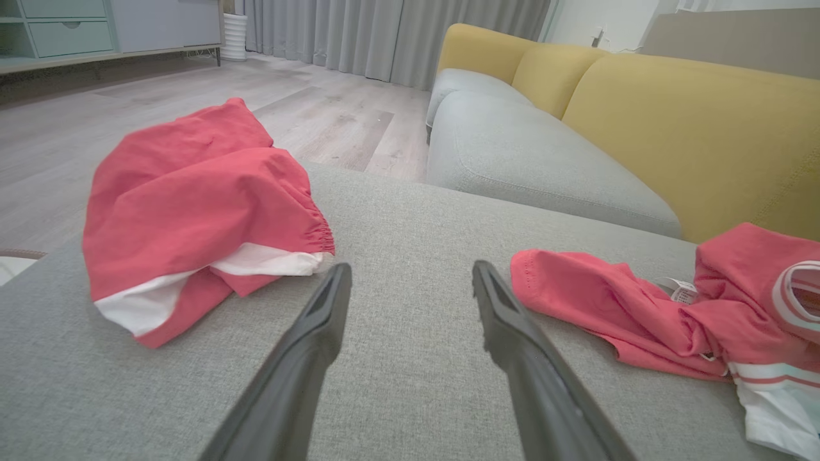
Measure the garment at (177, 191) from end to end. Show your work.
Physical size ~ 12.7 cm
Edge pixels: (147, 128), (227, 295)
Apparent size = sqrt((227 - 147)**2 + (295 - 128)**2) = 185 px
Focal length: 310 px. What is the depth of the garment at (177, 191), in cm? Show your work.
Distance = focal length * physical size / apparent size = 310 * 12.7 / 185 = 21.3 cm
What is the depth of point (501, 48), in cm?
251.0
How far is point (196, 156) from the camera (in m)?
0.220
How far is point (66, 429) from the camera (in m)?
0.148
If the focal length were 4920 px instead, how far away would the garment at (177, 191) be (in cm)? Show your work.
Distance = focal length * physical size / apparent size = 4920 * 12.7 / 185 = 337.8 cm
